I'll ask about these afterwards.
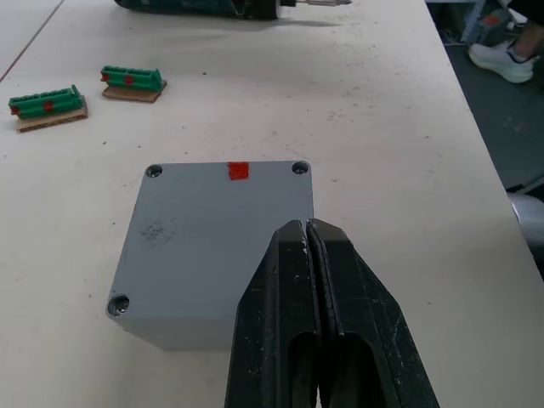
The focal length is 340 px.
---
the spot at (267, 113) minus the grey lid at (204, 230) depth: 4.5 inches
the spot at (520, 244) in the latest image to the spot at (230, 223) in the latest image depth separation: 2.0 inches
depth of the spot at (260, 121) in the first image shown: 9.5 inches
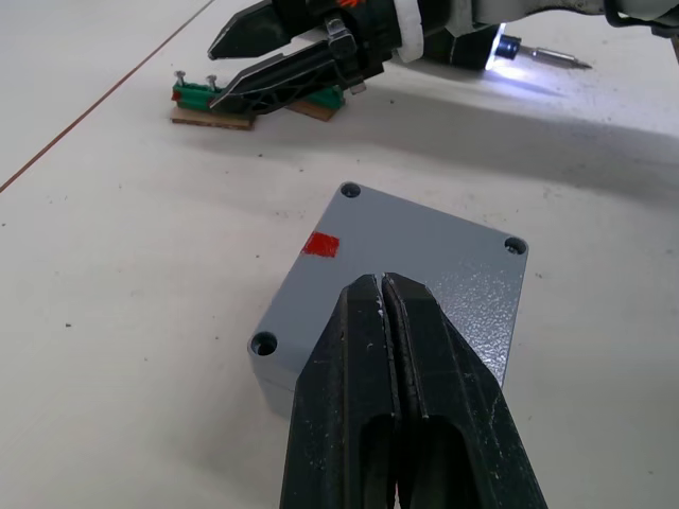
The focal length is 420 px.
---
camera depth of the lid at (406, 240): 5.7 inches
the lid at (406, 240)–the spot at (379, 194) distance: 0.9 inches
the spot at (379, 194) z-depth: 6.2 inches
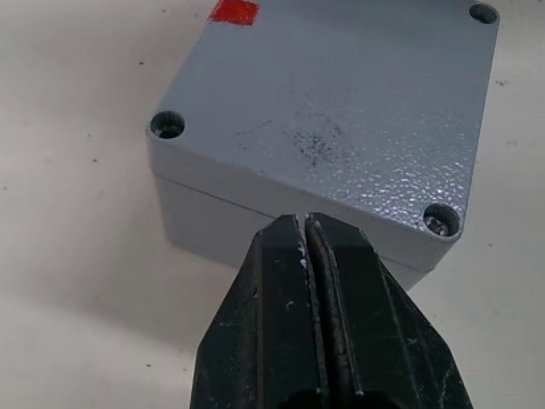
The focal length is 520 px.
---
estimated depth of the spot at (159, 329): 5.7 inches
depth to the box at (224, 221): 5.2 inches
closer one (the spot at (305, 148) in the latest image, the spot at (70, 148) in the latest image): the spot at (305, 148) in the latest image
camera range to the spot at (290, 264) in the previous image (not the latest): 7.8 inches
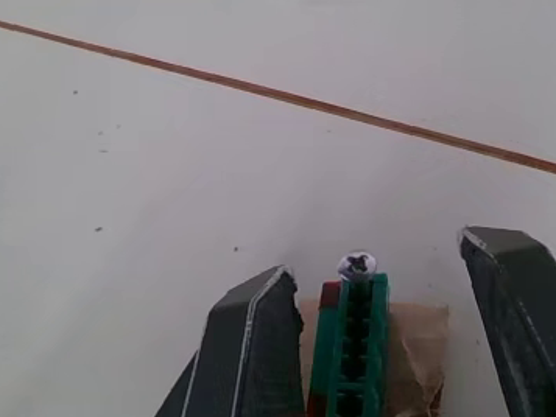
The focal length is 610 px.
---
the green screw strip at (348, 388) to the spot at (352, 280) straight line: 0.7 inches
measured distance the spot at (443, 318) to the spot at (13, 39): 6.2 inches
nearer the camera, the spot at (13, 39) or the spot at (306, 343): the spot at (306, 343)
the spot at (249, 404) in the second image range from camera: 6.3 inches
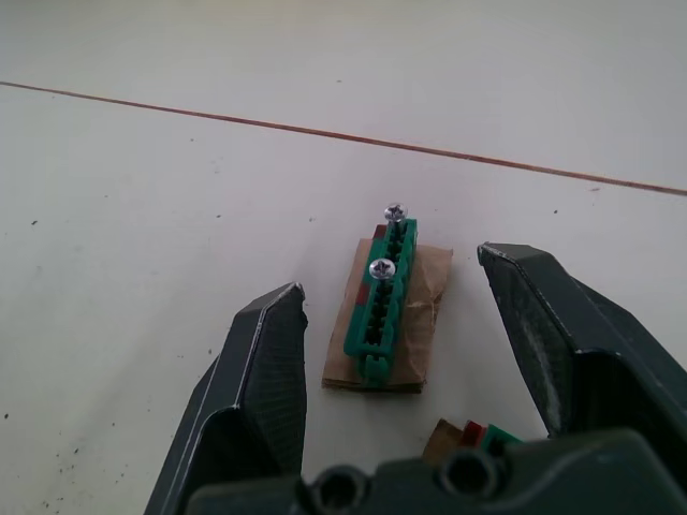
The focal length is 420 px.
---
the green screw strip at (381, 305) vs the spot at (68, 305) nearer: the green screw strip at (381, 305)
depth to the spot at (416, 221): 4.5 inches
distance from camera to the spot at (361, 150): 6.0 inches
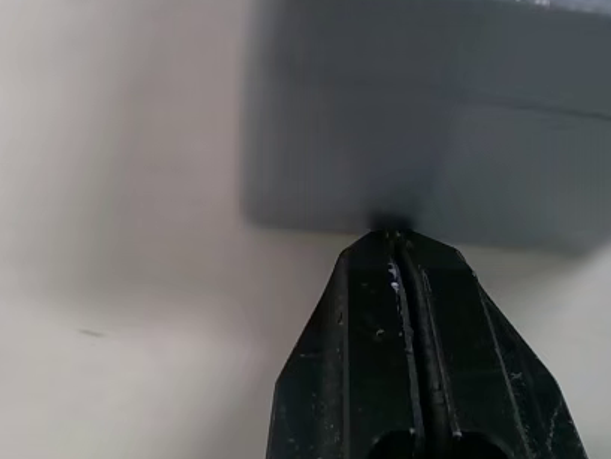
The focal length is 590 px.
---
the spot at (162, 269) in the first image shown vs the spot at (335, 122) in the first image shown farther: the spot at (335, 122) in the first image shown
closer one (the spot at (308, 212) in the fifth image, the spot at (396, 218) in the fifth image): the spot at (396, 218) in the fifth image
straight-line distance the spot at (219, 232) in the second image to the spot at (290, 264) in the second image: 1.6 inches
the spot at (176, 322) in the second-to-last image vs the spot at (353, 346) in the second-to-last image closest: the spot at (353, 346) in the second-to-last image
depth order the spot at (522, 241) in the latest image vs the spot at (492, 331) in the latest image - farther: the spot at (522, 241) in the latest image
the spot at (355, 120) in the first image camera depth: 9.5 inches
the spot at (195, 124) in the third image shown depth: 4.5 inches
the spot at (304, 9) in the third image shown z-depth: 5.3 inches
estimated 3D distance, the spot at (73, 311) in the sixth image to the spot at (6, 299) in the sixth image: 0.4 inches
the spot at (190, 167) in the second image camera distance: 9.1 inches
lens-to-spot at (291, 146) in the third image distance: 4.5 inches
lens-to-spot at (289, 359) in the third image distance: 2.4 inches
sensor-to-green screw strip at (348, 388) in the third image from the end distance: 3.6 inches
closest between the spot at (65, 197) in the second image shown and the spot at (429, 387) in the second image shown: the spot at (429, 387) in the second image shown
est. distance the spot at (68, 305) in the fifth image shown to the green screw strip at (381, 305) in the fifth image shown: 4.1 inches
